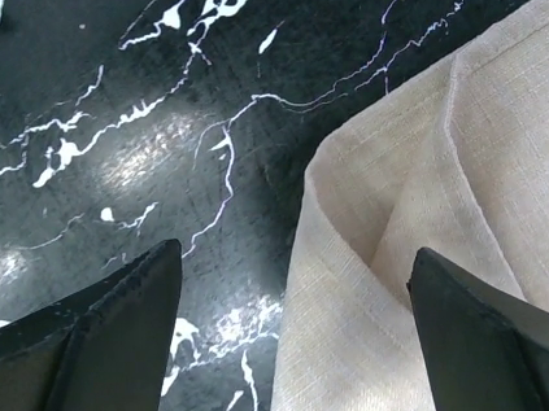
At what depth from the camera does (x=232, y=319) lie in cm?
20.1

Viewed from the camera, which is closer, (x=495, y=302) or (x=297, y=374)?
(x=495, y=302)

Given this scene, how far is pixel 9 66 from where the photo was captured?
215mm

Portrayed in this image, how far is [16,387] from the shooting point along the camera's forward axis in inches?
2.58

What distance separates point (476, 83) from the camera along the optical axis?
6.43 inches

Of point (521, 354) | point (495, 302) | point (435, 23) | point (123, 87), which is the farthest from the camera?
point (123, 87)

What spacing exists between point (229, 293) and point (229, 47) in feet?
0.31

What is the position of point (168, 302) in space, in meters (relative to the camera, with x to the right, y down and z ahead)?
(-0.028, 0.026, 0.136)

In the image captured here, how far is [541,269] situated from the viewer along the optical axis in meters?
0.17

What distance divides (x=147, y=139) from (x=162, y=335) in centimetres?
9.4

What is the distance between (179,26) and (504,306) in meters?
0.15

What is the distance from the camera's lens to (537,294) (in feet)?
0.55

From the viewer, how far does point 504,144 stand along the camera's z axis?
0.536 feet

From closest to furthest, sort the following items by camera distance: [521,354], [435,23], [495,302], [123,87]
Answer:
[521,354]
[495,302]
[435,23]
[123,87]

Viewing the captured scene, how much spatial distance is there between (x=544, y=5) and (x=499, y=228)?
0.07 meters

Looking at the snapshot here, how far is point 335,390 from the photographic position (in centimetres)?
17.0

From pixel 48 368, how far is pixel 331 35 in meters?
0.14

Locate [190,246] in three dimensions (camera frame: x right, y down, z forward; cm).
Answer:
(-3.3, 1.6, 20.3)

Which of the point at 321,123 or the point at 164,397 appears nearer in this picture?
the point at 321,123

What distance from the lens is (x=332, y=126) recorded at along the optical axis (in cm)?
18.3

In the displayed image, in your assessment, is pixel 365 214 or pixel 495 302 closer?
pixel 495 302

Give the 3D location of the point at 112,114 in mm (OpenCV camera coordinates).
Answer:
(-65, -36, 205)

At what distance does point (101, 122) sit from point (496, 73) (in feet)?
0.49
